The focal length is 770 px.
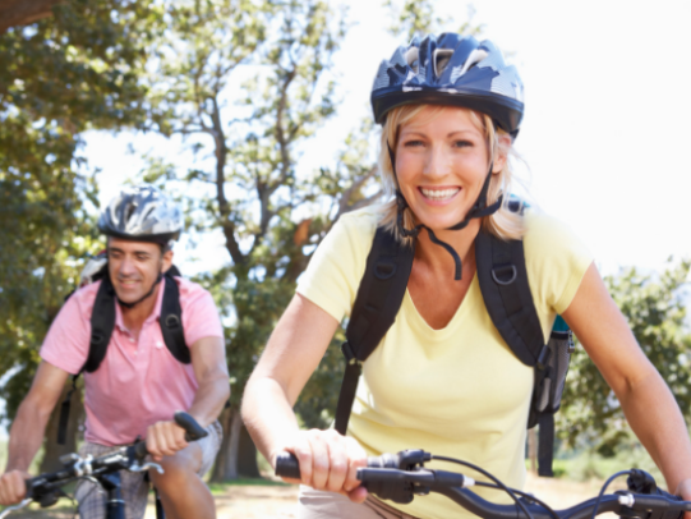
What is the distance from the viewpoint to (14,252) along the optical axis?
39.6ft

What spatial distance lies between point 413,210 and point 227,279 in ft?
71.2

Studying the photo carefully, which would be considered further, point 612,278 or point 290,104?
point 612,278

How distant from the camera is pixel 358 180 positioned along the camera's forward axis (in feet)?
77.6

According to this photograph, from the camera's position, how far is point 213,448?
3835 millimetres

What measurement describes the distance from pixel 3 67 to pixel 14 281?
11.4 ft

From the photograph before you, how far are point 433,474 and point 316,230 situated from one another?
22855 millimetres

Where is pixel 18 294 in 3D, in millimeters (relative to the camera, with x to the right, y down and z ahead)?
(-5224, 561, 12119)

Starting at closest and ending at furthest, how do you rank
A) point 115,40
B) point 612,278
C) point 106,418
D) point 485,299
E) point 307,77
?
point 485,299 < point 106,418 < point 115,40 < point 307,77 < point 612,278

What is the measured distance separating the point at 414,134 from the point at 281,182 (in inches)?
919

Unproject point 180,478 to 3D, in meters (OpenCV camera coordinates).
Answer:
(-0.70, 0.93, 3.24)

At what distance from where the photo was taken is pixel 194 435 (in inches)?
113

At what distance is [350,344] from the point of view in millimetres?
2327

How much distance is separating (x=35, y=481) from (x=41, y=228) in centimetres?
1076

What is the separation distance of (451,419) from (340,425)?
1.25 ft

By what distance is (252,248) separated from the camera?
82.4 feet

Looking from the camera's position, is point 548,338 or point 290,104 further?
point 290,104

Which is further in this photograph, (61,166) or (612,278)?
(612,278)

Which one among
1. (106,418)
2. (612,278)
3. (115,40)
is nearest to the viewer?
(106,418)

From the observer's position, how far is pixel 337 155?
2453 centimetres

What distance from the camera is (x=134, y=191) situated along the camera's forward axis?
4115 millimetres

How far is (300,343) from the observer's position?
219cm

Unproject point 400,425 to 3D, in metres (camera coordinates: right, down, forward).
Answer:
(0.17, 0.50, 2.33)
